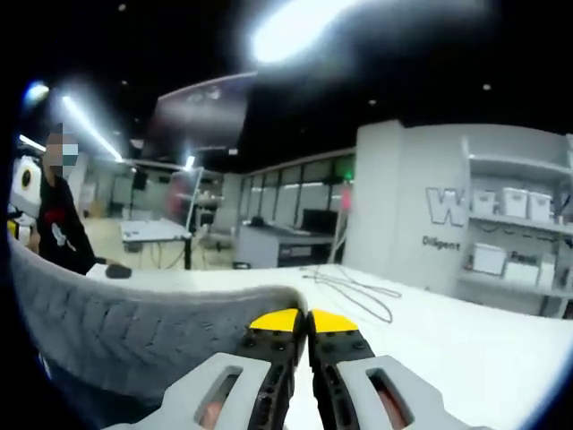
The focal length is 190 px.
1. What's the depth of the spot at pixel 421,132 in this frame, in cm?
208.4
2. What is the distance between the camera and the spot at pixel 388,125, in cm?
232.5
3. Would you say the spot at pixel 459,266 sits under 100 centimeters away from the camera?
no
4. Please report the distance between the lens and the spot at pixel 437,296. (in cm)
61.0
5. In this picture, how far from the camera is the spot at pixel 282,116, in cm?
296.2
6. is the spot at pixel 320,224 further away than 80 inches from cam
yes
